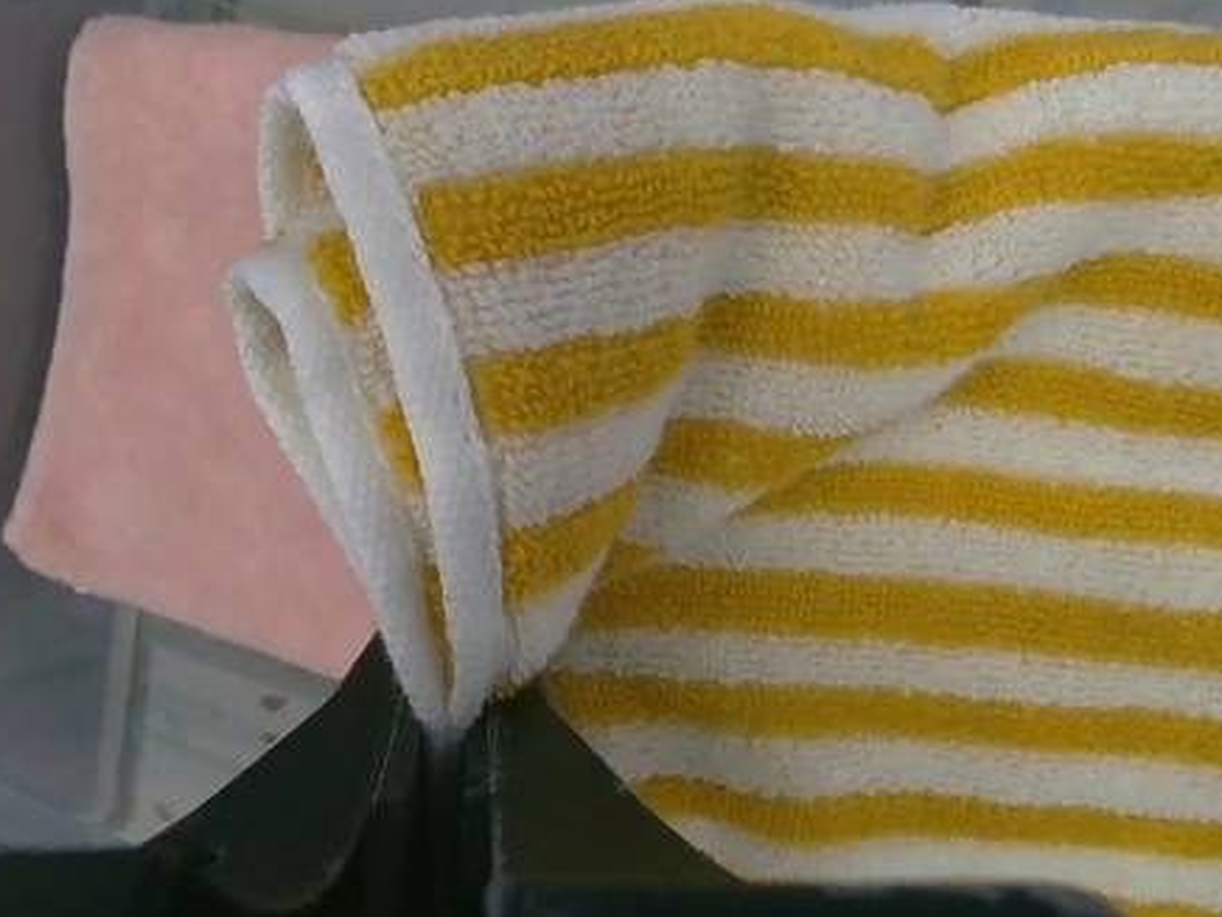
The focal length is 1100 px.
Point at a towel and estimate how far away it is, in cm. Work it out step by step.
Location: (161, 500)
Edge pixels: (183, 620), (264, 31)
Size in the image = √((264 − 183)² + (620 − 31)²) = 595 px
True size ≈ 18.5 cm
Depth = focal length × true size / size in the image = 1100 × 18.5 / 595 = 34.2 cm
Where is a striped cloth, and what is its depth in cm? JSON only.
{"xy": [884, 396], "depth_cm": 14.1}
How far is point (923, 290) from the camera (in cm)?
13.9
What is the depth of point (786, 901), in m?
0.033
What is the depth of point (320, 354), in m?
0.105
